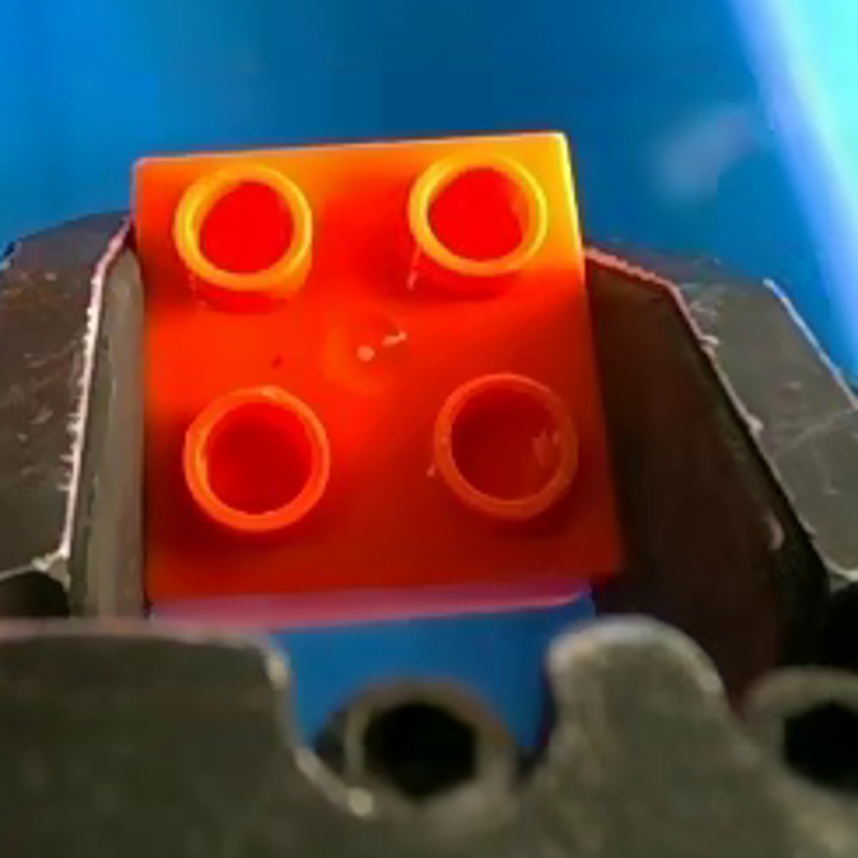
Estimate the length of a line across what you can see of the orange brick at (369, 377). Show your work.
Actual span ~ 3.2 cm
Endpoints: (355, 146), (384, 615)
Span in the image = sqrt((384 - 355)**2 + (615 - 146)**2) = 470 px
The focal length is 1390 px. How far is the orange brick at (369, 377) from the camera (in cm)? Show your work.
Depth = focal length * actual span / span in the image = 1390 * 3.2 / 470 = 9.5 cm
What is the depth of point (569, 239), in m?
0.096
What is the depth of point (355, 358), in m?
0.094
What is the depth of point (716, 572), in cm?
7.2
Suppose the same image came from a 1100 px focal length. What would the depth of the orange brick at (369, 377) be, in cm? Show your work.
Depth = focal length * actual span / span in the image = 1100 * 3.2 / 470 = 7.5 cm
